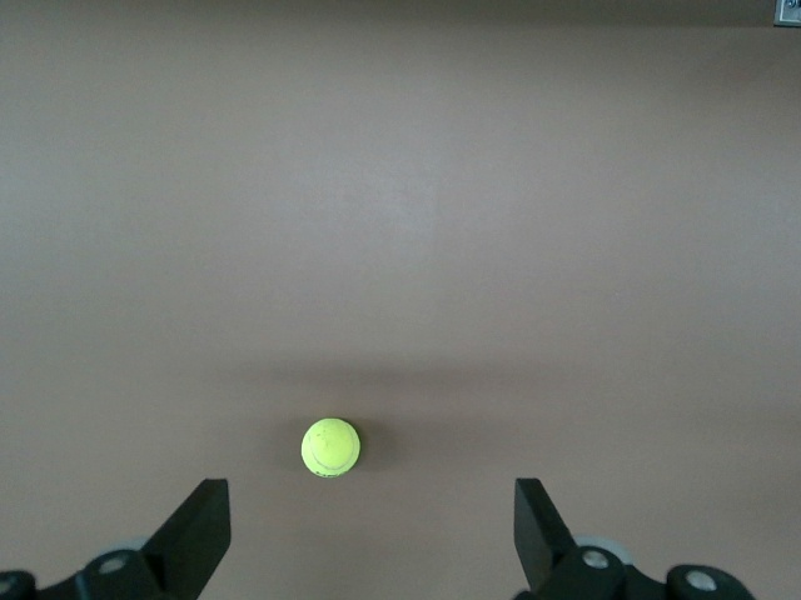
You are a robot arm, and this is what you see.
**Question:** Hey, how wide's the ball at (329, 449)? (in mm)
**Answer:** 64

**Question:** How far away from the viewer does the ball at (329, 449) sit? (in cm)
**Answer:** 53.3

